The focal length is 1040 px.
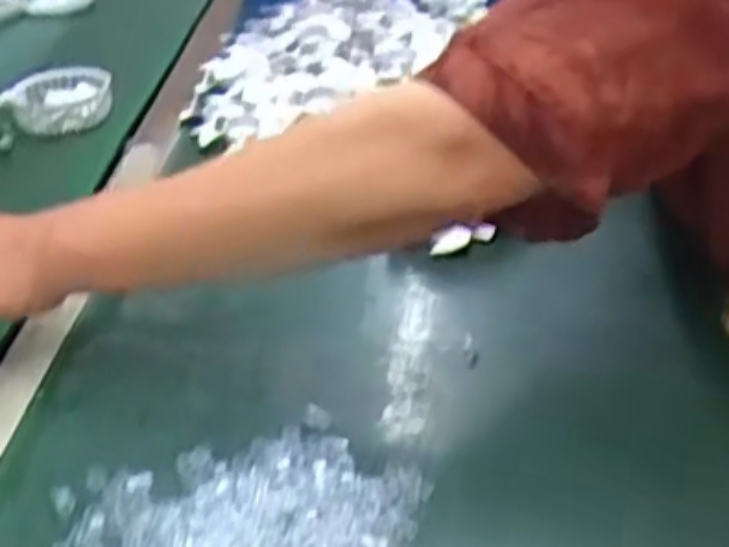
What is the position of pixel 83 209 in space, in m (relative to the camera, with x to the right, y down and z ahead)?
(-0.150, -0.034, 0.548)

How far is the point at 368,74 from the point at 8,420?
18.36 inches

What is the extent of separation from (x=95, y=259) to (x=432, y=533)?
10.95 inches

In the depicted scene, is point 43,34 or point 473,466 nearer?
point 473,466

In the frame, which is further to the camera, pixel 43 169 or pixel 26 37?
pixel 26 37

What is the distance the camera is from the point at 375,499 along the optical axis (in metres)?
0.497

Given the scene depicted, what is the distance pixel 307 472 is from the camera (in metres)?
0.514

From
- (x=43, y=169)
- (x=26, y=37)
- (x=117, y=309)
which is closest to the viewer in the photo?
(x=117, y=309)

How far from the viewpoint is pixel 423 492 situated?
50.4cm

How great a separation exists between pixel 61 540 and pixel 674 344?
1.180 ft

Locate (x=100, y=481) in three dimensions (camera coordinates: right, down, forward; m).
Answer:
(-0.132, 0.104, 0.518)

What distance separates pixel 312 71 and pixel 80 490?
505 mm

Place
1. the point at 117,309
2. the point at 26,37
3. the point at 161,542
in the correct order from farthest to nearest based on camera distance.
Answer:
the point at 26,37, the point at 117,309, the point at 161,542

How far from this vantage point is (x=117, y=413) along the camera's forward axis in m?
0.563

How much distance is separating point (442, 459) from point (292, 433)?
0.138 metres

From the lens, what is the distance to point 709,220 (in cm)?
58.5

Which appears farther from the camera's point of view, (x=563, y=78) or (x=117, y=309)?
(x=117, y=309)

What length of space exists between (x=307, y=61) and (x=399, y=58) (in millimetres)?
86

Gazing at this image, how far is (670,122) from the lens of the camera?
51.4 centimetres

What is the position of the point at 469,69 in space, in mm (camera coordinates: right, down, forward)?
(52, -100, 507)

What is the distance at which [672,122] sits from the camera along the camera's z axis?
0.515m

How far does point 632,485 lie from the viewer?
69.0cm

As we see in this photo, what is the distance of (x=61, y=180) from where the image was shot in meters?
0.880
